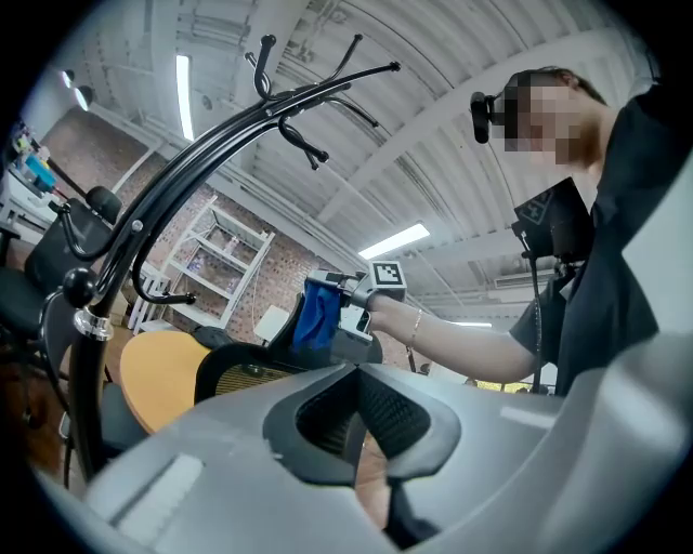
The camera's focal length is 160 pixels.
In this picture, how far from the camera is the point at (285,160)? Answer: 2.1 meters
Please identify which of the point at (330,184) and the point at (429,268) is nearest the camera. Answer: The point at (330,184)
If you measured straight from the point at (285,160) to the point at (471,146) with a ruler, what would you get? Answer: 2.4 meters
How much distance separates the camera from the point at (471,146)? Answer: 1.1 meters
